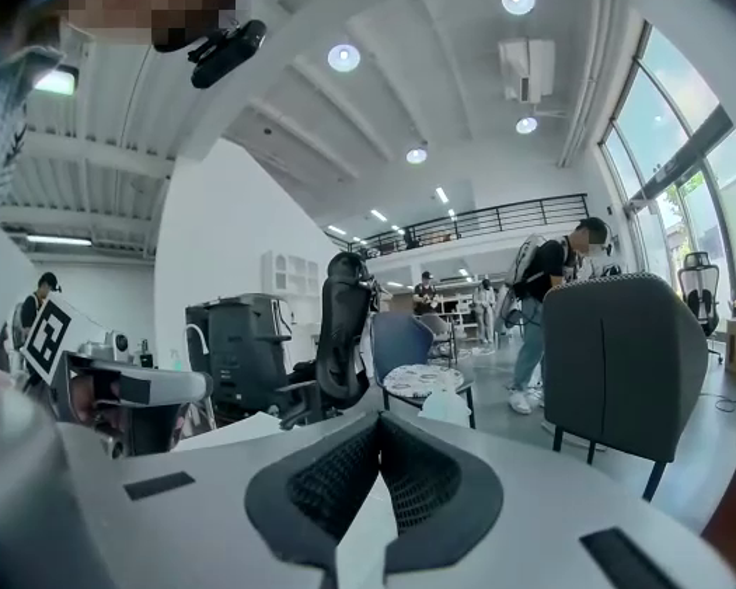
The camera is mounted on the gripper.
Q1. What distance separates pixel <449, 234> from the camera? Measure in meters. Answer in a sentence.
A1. In this image, the depth of pixel <449, 234> is roughly 5.410m.

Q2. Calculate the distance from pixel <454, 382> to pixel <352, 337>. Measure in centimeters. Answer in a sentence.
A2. The segment joining pixel <454, 382> and pixel <352, 337> has a length of 59.2cm.

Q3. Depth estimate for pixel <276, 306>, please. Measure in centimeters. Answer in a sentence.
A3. The camera sees pixel <276, 306> at a depth of 179.3cm.

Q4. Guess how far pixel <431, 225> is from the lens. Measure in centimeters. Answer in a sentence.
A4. The estimated depth of pixel <431, 225> from the camera is 576.0cm.

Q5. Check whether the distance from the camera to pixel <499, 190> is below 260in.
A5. Yes.

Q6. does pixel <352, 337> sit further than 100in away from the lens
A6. No.

